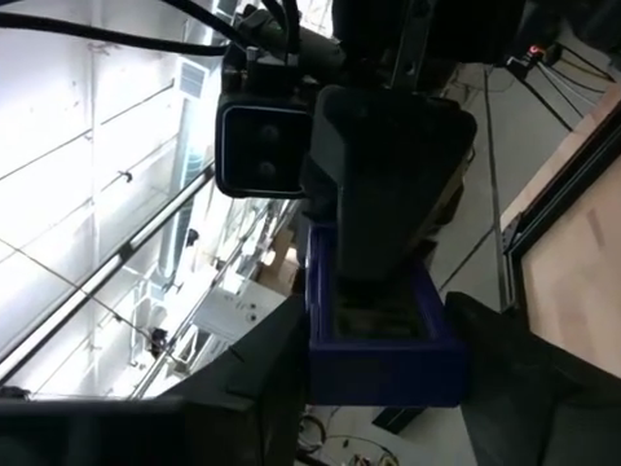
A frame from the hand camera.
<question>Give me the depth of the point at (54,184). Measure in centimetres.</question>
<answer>337.1 centimetres</answer>
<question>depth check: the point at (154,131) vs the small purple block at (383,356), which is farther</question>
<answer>The point at (154,131)</answer>
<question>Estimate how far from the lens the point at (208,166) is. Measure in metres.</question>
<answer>4.634 metres</answer>
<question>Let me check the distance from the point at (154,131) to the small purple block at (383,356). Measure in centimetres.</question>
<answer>459.4 centimetres</answer>
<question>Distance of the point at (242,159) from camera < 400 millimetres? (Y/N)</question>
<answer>Y</answer>
